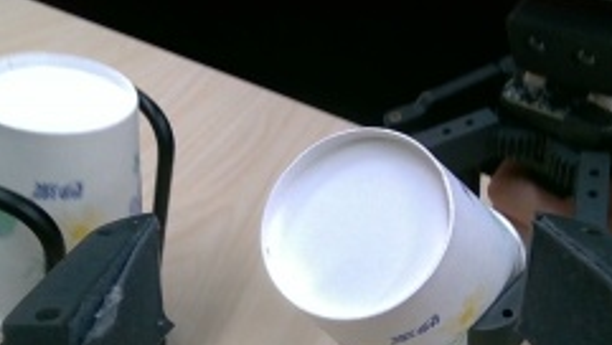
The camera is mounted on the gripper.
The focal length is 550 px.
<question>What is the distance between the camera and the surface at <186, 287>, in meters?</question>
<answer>The camera is 0.312 m from the surface at <186, 287>.</answer>
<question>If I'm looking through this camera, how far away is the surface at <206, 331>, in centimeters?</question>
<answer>I'd say 29.0 cm.</answer>
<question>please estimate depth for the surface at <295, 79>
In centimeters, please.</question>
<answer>I'd say 103.3 cm.</answer>
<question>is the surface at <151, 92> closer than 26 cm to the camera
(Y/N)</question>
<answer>N</answer>
